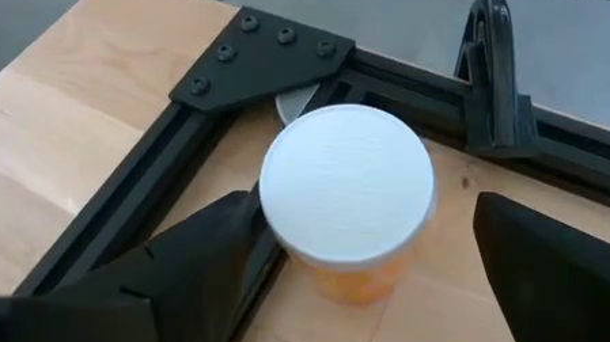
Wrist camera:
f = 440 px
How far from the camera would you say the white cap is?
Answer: roughly 115 millimeters
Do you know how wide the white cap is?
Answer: roughly 45 millimeters
